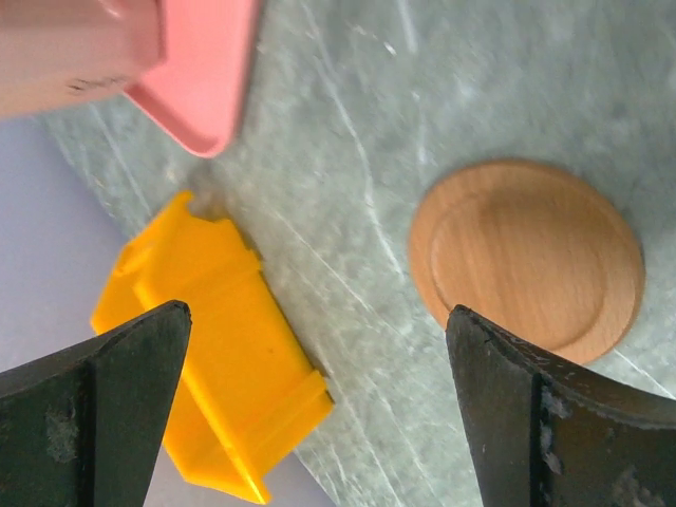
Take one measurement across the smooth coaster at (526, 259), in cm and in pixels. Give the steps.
Real size ≈ 8.6 cm
Edges: (412, 223), (644, 285)
Size in pixels = √((644 − 412)² + (285 − 223)²) = 240 px
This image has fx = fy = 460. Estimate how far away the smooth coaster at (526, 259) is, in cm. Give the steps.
Distance from the camera = focal length × real size ÷ size in pixels = 460 × 8.6 ÷ 240 = 16.5 cm
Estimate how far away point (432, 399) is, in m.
0.25
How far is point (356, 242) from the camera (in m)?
0.23
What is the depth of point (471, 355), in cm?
12.1
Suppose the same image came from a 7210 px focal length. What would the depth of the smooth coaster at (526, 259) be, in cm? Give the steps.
Distance from the camera = focal length × real size ÷ size in pixels = 7210 × 8.6 ÷ 240 = 258.4 cm
